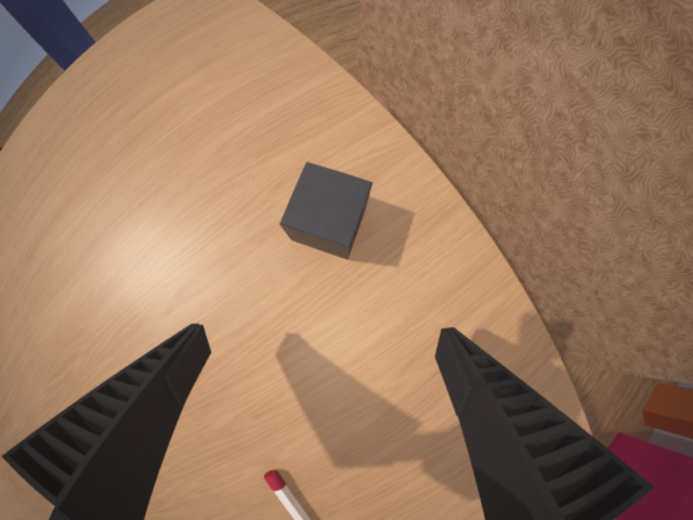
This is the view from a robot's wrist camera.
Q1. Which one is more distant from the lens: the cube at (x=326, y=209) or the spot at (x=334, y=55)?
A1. The spot at (x=334, y=55)

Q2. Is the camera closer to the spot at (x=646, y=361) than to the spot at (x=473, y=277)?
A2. No

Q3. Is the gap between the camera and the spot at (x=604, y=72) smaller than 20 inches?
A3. Yes

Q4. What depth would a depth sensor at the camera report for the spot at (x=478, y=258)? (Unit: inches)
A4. Approx. 6.4 inches

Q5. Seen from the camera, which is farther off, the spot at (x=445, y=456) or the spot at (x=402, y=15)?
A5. The spot at (x=402, y=15)

